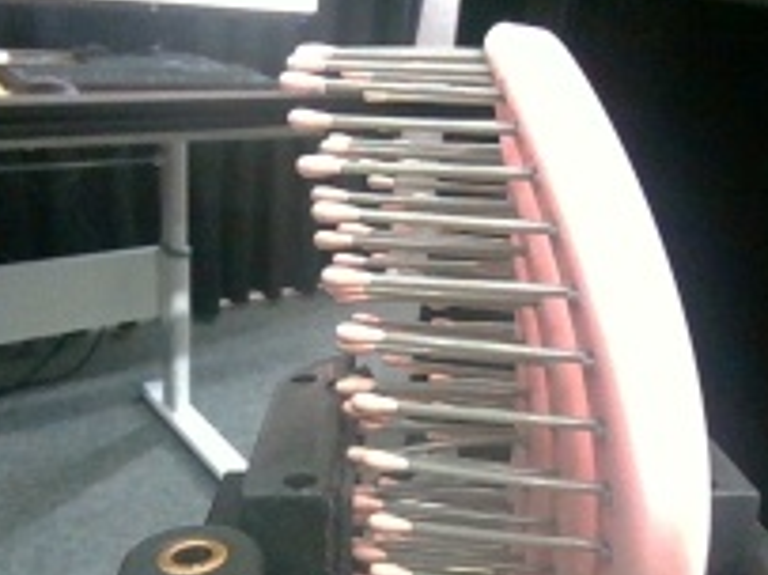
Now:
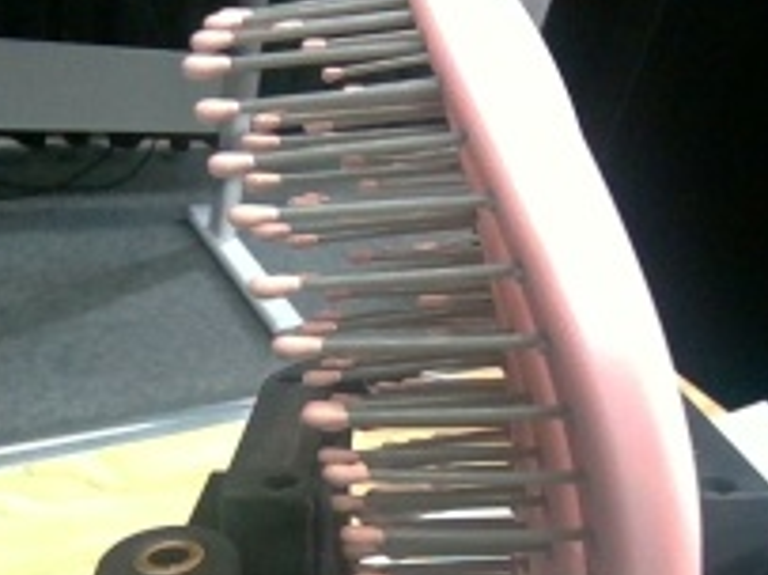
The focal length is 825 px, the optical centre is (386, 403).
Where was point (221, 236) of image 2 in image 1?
[175, 408]
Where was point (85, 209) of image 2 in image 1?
[44, 404]
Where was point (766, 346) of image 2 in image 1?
hidden
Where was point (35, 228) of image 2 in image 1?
out of view
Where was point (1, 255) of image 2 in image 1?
out of view
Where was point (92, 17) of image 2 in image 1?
[28, 229]
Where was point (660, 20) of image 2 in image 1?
hidden
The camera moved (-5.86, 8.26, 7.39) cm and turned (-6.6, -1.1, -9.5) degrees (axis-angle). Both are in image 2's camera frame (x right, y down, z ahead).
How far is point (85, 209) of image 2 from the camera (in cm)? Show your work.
Same point in image 1: (44, 404)
Lens distortion: small
With the camera's turn undone = (44, 404) rotated by (6.6, 1.1, 9.5) degrees = (71, 254)
Shift in y = 254 - 209 = 45 px
Pixels from centre = 254 - 403 = -149 px
Depth = (focal length * move down - pixels from centre * move ahead) / shift = (825 * 8.26 - (-149) * 7.39) / 45 = (6814.5 - (-1101.11)) / 45 = 7915.61 / 45 = 175.9 cm
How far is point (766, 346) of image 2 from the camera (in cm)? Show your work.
Same point in image 1: hidden, so can't triangulate
Depth by eye ~ 112.8 cm
